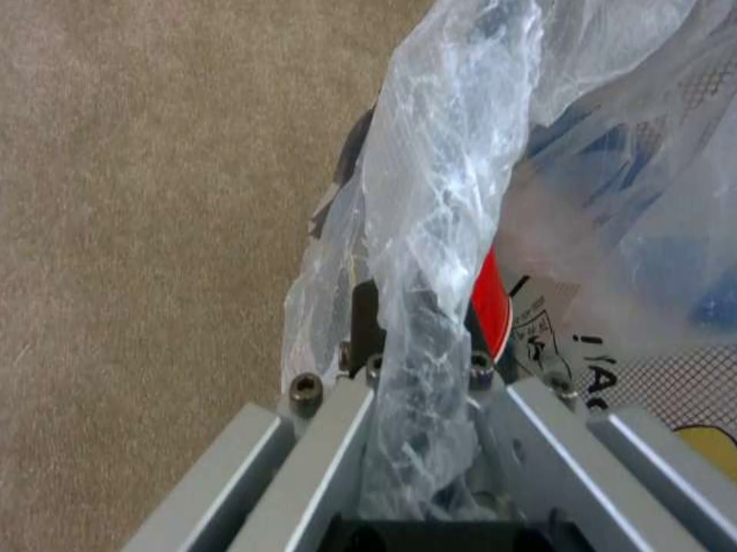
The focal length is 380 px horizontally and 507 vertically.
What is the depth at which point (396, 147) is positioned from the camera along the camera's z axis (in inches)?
4.55

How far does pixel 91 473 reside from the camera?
1.081ft

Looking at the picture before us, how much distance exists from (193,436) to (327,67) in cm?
38.9

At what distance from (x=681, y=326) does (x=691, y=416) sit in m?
0.038

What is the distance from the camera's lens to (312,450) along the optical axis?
74 mm

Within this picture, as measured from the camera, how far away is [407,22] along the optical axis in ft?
1.949

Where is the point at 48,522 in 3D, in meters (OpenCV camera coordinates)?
(-0.270, 0.156, 0.312)

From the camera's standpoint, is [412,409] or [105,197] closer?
[412,409]

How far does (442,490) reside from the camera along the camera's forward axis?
0.297 feet

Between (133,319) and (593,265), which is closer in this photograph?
(593,265)

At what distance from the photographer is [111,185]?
394 mm

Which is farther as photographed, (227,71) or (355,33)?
(355,33)

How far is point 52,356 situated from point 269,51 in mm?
358

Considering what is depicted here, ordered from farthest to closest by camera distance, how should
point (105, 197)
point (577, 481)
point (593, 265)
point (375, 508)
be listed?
point (105, 197) → point (593, 265) → point (375, 508) → point (577, 481)

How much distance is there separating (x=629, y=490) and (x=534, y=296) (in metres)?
0.226

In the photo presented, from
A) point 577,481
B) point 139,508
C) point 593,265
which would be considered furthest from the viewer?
point 139,508

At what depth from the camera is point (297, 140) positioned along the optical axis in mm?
482

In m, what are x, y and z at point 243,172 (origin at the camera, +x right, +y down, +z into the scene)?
(-0.148, -0.093, 0.447)

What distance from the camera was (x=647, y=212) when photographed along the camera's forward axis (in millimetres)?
201

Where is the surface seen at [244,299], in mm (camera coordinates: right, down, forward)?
(-136, 19, 413)

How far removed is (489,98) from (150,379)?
0.373m

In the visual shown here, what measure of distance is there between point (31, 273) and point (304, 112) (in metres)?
0.318

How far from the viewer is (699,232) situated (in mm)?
192
